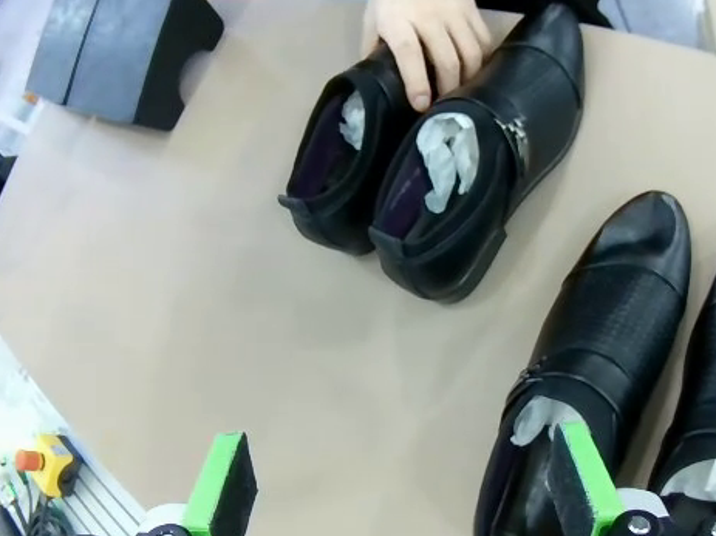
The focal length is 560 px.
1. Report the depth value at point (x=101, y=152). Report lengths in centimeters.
74.7 cm from the camera.
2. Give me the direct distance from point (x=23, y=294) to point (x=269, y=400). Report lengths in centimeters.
That's roughly 51.9 cm.
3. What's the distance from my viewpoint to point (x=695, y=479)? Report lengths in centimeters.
Maybe 24.1 cm.
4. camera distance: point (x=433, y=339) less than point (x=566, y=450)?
No
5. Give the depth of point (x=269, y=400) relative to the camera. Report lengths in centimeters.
Roughly 48.1 cm from the viewpoint.
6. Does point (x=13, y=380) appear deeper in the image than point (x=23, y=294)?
Yes
